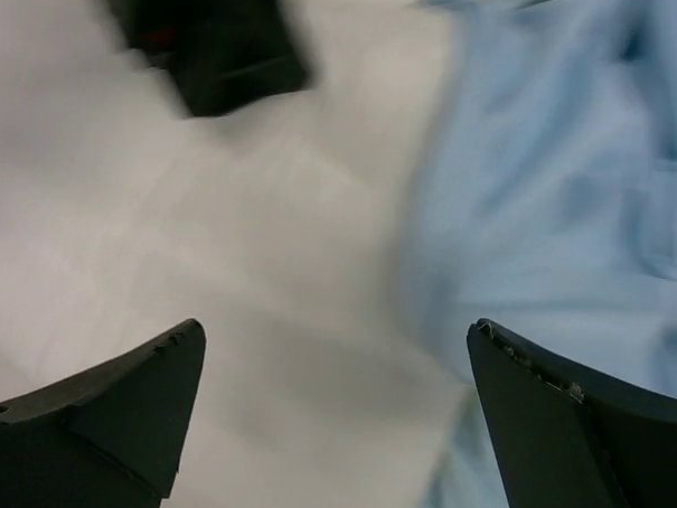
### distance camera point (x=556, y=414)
approx. 3.5 in

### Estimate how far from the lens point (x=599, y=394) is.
approx. 3.1 in

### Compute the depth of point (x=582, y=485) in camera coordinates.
approx. 3.1 in

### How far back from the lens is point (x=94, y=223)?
approx. 12.8 in

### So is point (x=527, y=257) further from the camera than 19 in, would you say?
no

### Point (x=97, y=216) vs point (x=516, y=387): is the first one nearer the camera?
no

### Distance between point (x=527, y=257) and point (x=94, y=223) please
approx. 11.9 in

